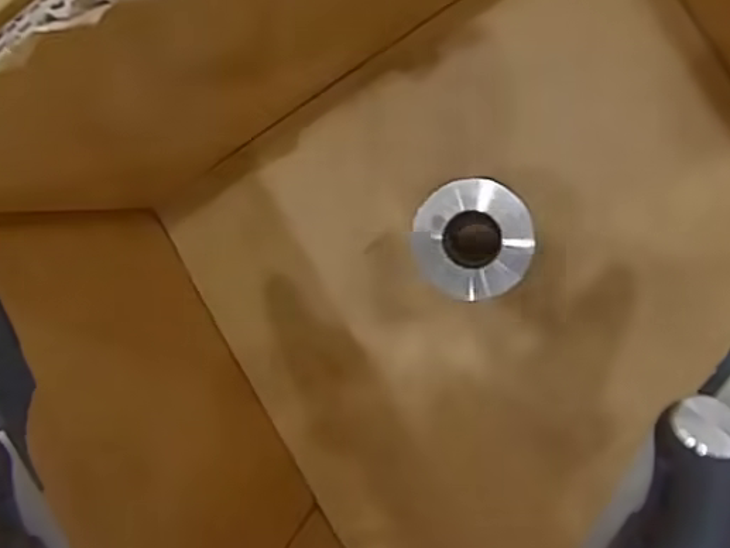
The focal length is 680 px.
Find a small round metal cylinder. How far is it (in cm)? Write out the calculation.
Location: (470, 230)
Opposite edges: (464, 178), (481, 299)
Size in the image = √((481 - 464)² + (299 - 178)²) = 122 px
Actual size ≈ 3.8 cm
Distance from the camera = focal length × actual size / size in the image = 680 × 3.8 / 122 = 21.2 cm
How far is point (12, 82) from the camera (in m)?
0.139
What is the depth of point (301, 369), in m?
0.275
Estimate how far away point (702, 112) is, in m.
0.234
